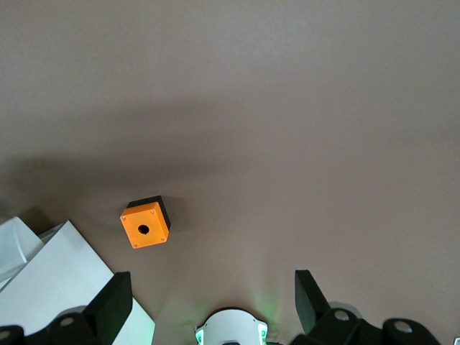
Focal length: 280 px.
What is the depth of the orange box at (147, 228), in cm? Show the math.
True size ≈ 9.4 cm
Edge pixels: (140, 200), (151, 244)
Size in pixels = √((151 - 140)² + (244 - 200)²) = 45 px
Distance = focal length × true size / size in pixels = 280 × 9.4 / 45 = 58.5 cm
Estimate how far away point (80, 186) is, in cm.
57.9
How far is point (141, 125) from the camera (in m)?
0.539
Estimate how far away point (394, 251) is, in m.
0.672
